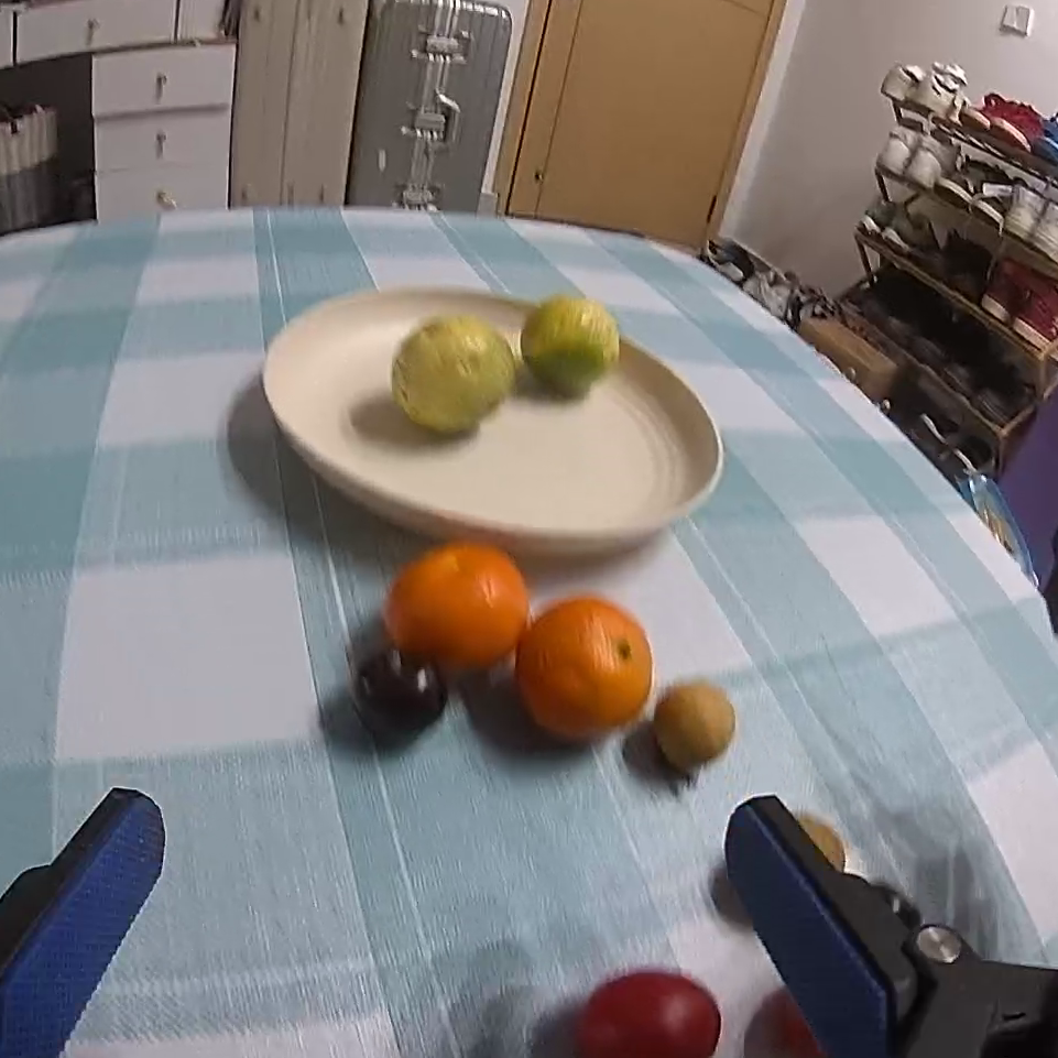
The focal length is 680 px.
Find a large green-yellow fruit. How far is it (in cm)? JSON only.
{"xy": [453, 375], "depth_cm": 28.9}
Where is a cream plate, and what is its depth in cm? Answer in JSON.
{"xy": [600, 469], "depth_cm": 31.9}
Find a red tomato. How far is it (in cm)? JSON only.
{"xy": [649, 1026], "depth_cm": 13.4}
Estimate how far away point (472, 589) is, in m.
0.209
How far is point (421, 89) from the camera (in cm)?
149.1
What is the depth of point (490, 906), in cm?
18.0
